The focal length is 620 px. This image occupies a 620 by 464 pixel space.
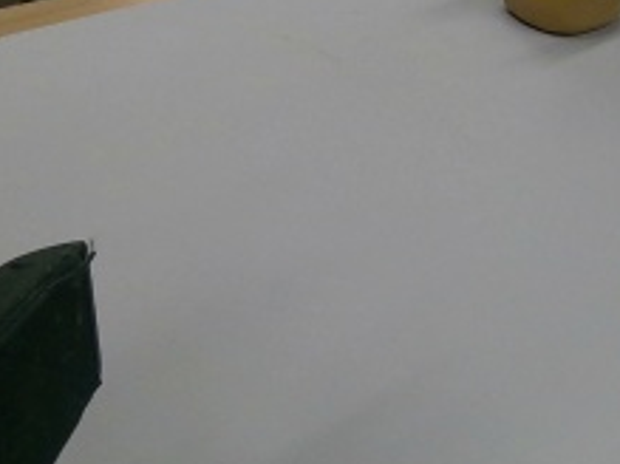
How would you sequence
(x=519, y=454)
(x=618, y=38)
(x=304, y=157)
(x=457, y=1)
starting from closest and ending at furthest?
(x=519, y=454) → (x=304, y=157) → (x=618, y=38) → (x=457, y=1)

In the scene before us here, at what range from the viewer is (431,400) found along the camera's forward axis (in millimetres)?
199

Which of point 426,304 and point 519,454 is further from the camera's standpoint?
point 426,304

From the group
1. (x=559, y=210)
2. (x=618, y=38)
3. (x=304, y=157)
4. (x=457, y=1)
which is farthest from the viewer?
(x=457, y=1)

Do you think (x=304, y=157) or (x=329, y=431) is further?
(x=304, y=157)

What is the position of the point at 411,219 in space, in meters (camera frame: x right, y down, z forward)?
(0.044, -0.005, 0.265)

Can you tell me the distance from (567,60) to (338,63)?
140 mm

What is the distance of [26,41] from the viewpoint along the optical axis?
0.38m

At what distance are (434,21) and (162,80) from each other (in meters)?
0.19

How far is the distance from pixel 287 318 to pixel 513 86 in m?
0.21

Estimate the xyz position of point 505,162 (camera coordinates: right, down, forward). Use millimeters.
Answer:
(93, -33, 296)

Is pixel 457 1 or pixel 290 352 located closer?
pixel 290 352

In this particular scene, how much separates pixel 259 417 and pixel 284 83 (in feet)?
0.68

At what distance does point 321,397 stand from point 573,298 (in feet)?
0.35

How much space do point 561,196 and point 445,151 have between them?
5.8 cm

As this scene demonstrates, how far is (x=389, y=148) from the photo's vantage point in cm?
30.1

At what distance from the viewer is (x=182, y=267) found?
0.24 metres

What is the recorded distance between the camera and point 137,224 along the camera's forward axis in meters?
0.26

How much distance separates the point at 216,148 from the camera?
29.8cm

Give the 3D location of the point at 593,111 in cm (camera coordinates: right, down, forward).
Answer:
(15.2, -6.5, 33.2)

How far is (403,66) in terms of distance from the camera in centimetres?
36.4

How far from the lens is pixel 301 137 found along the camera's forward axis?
30.8cm

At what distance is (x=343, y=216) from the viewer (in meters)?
0.27
